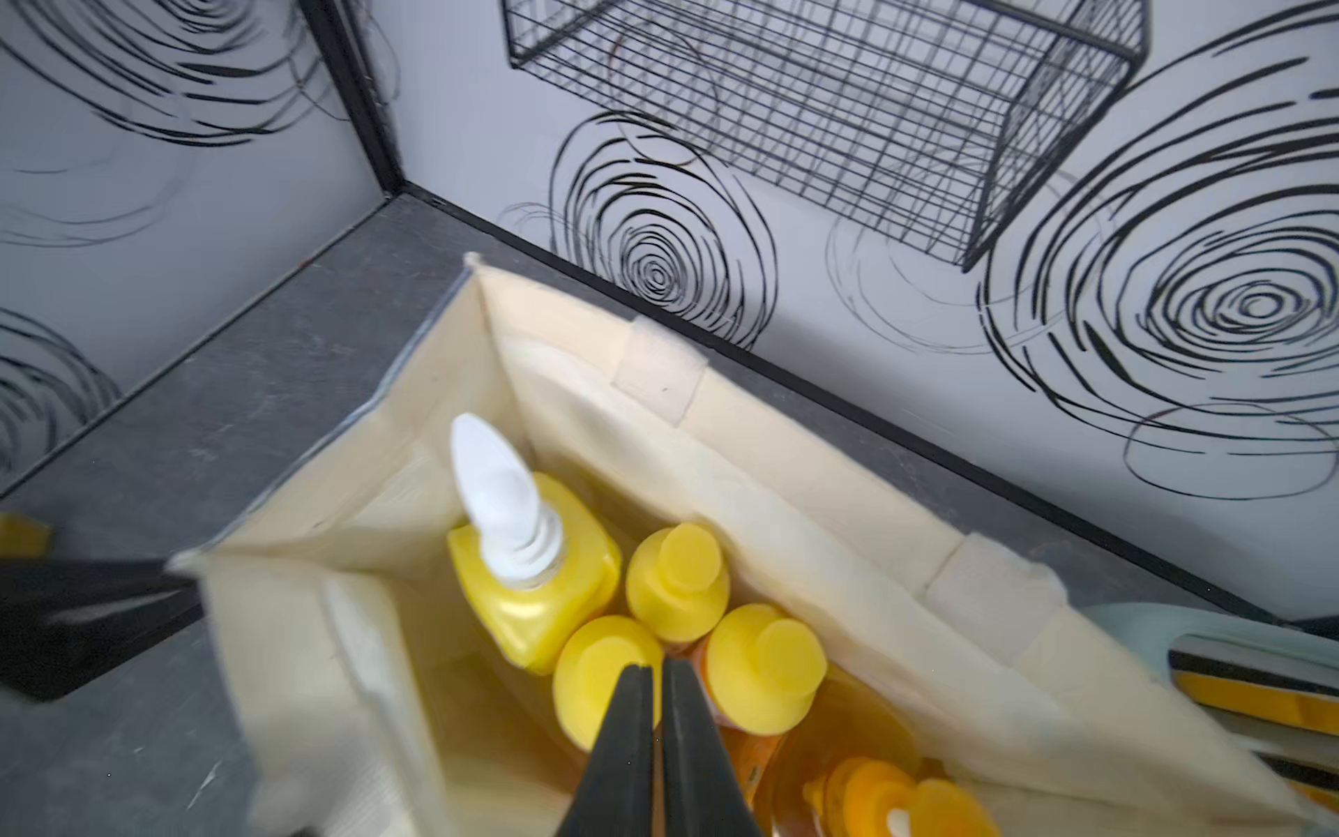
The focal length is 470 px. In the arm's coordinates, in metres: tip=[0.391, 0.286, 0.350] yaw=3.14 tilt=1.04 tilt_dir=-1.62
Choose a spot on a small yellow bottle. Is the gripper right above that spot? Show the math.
Small yellow bottle: pixel (676, 568)
Spot straight below the gripper: (658, 683)
Error right in the picture ≈ 0.016 m
Error up in the picture ≈ 0.051 m
Picture right, in the arm's axes = (cos(yaw), sin(yaw)) = (cos(3.14), sin(3.14)) = (-1.000, 0.002)
Picture up, in the arm's axes = (-sin(yaw), cos(yaw)) = (-0.002, -1.000)
Move = error right × picture right + error up × picture up = 0.016 × (-1.000, 0.002) + 0.051 × (-0.002, -1.000) = (-0.016, -0.051) m
New position = tip + move = (0.391, 0.286) + (-0.016, -0.051) = (0.375, 0.235) m
Distance to move = √((-0.016)² + (-0.051)²) = 0.053 m
Lined up (within 0.02 m)? 0.053 ≥ 0.02, so no
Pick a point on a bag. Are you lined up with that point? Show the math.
Bag: pixel (402, 734)
Spot straight below the gripper: (658, 683)
Error right in the picture ≈ -0.086 m
Error up in the picture ≈ -0.007 m
Picture right, in the arm's axes = (cos(yaw), sin(yaw)) = (cos(3.14), sin(3.14)) = (-1.000, 0.002)
Picture up, in the arm's axes = (-sin(yaw), cos(yaw)) = (-0.002, -1.000)
Move = error right × picture right + error up × picture up = -0.086 × (-1.000, 0.002) + (-0.007) × (-0.002, -1.000) = (0.086, 0.007) m
New position = tip + move = (0.391, 0.286) + (0.086, 0.007) = (0.477, 0.293) m
Distance to move = √(0.086² + 0.007²) = 0.086 m
Lined up (within 0.02 m)? 0.086 ≥ 0.02, so no
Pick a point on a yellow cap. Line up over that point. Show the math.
Yellow cap: pixel (764, 652)
Spot straight below the gripper: (658, 683)
Error right in the picture ≈ 0.052 m
Error up in the picture ≈ 0.020 m
Picture right, in the arm's axes = (cos(yaw), sin(yaw)) = (cos(3.14), sin(3.14)) = (-1.000, 0.002)
Picture up, in the arm's axes = (-sin(yaw), cos(yaw)) = (-0.002, -1.000)
Move = error right × picture right + error up × picture up = 0.052 × (-1.000, 0.002) + 0.020 × (-0.002, -1.000) = (-0.052, -0.020) m
New position = tip + move = (0.391, 0.286) + (-0.052, -0.020) = (0.339, 0.266) m
Distance to move = √((-0.052)² + (-0.020)²) = 0.056 m
Lined up to begin with (within 0.02 m)? 0.056 ≥ 0.02, so no
